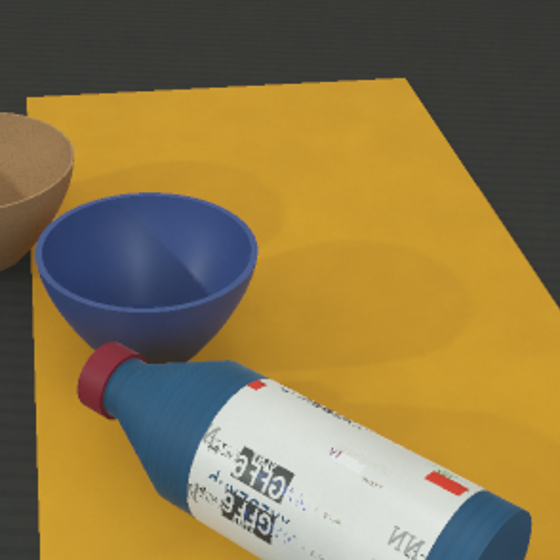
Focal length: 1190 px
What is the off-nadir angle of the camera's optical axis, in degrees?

56

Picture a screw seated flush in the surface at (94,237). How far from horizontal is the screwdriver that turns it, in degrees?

21

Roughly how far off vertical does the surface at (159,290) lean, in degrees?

34

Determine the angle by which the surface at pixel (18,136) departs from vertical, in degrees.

16

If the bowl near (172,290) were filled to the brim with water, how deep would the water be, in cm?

4.9

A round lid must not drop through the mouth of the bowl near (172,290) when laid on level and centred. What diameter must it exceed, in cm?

9.6

